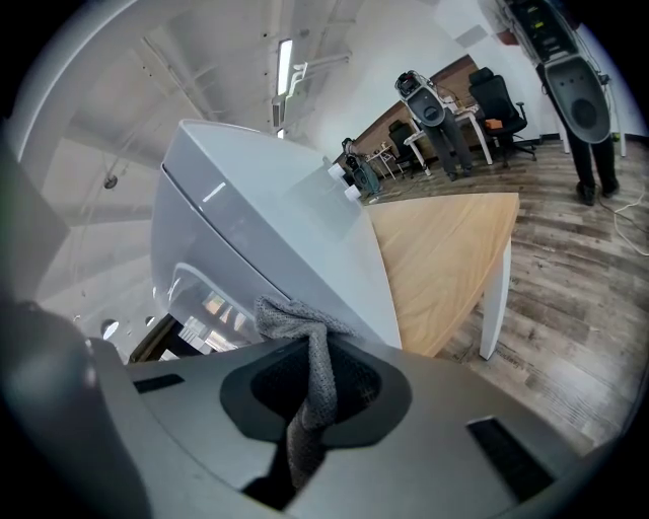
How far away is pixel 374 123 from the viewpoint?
8.827 ft

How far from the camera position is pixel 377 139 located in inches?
118.94

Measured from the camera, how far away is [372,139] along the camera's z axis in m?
3.116

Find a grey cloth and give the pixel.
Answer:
(305,329)

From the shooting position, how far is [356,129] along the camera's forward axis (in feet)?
10.445

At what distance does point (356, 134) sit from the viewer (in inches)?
130.64

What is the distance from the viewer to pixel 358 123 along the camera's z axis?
298.4 cm

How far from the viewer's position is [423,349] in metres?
0.136
